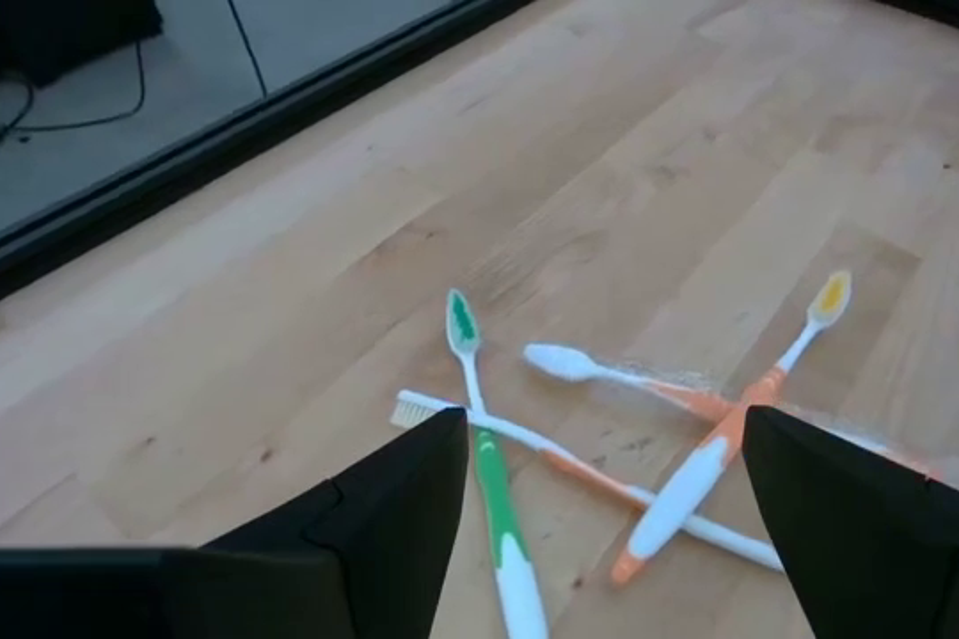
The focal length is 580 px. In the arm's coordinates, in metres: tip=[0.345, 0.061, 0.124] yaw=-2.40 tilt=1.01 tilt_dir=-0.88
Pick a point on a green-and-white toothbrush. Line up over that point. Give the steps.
Green-and-white toothbrush: at (523, 611)
Where the gripper would land: (550, 591)
Offset right in the picture: about -0.010 m
Offset up in the picture: about -0.008 m
Picture right, in the arm's axes = (cos(yaw), sin(yaw)) = (cos(-2.40), sin(-2.40)) = (-0.737, -0.675)
Picture up, in the arm's axes = (-sin(yaw), cos(yaw)) = (0.675, -0.737)
Move = offset right * picture right + offset up * picture up = -0.010 * (-0.737, -0.675) + (-0.008) * (0.675, -0.737) = (0.002, 0.013) m
Goal = tip + move = (0.345, 0.061) + (0.002, 0.013) = (0.347, 0.074) m
Length of the move = sqrt(0.002^2 + 0.013^2) = 0.013 m
Lined up already (within 0.02 m)? 0.013 < 0.02, so yes
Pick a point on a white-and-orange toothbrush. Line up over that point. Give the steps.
White-and-orange toothbrush: at (697, 476)
Where the gripper would land: (550, 591)
Offset right in the picture: about 0.057 m
Offset up in the picture: about 0.040 m
Picture right, in the arm's axes = (cos(yaw), sin(yaw)) = (cos(-2.40), sin(-2.40)) = (-0.737, -0.675)
Picture up, in the arm's axes = (-sin(yaw), cos(yaw)) = (0.675, -0.737)
Move = offset right * picture right + offset up * picture up = 0.057 * (-0.737, -0.675) + 0.040 * (0.675, -0.737) = (-0.015, -0.068) m
Goal = tip + move = (0.345, 0.061) + (-0.015, -0.068) = (0.330, -0.007) m
Length of the move = sqrt((-0.015)^2 + (-0.068)^2) = 0.070 m
Lined up already (within 0.02 m)? 0.070 >= 0.02, so no
